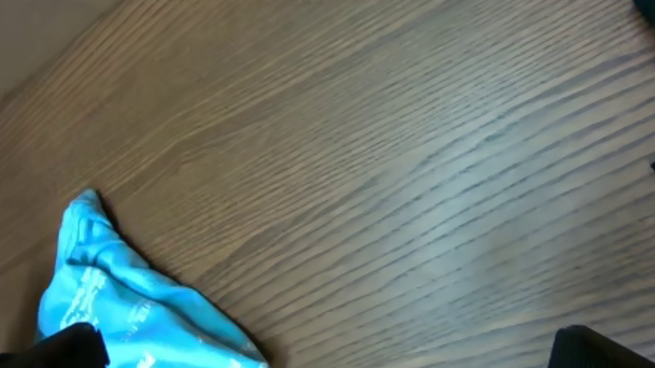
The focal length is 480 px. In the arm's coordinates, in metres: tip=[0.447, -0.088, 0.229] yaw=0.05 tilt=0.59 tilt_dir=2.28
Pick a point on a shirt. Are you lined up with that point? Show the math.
Shirt: at (155, 339)
Spot straight below the gripper: (466, 238)
Error right in the image: about -0.234 m
Error up in the image: about -0.087 m
Image right, in the arm's axes = (cos(yaw), sin(yaw)) = (cos(0.05), sin(0.05)) = (0.999, 0.050)
Image up, in the arm's axes = (-sin(yaw), cos(yaw)) = (-0.050, 0.999)
Move = error right * image right + error up * image up = -0.234 * (0.999, 0.050) + (-0.087) * (-0.050, 0.999) = (-0.229, -0.099) m
New position = tip + move = (0.447, -0.088) + (-0.229, -0.099) = (0.218, -0.187) m
Length of the move = sqrt((-0.229)^2 + (-0.099)^2) = 0.249 m
Lined up (within 0.02 m)? 0.249 >= 0.02, so no
